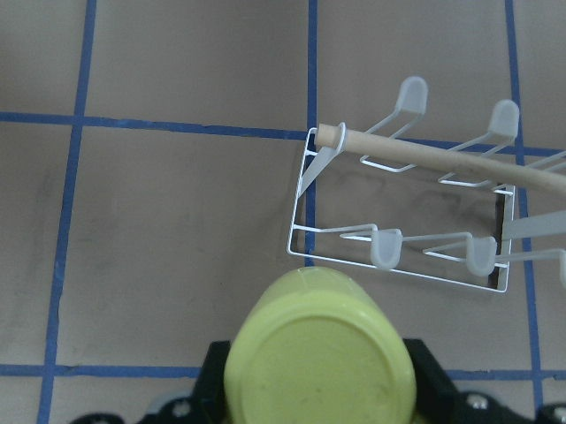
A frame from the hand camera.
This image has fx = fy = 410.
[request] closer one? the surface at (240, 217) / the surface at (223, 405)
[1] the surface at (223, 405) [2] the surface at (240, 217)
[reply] [1]
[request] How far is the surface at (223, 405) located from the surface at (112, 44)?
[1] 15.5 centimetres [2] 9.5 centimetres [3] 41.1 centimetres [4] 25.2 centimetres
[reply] [3]
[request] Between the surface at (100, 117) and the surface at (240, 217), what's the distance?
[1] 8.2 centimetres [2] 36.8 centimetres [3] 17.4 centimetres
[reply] [3]
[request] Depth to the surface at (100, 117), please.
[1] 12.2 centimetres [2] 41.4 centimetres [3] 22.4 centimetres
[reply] [2]
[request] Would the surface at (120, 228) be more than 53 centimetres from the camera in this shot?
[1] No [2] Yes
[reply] [1]
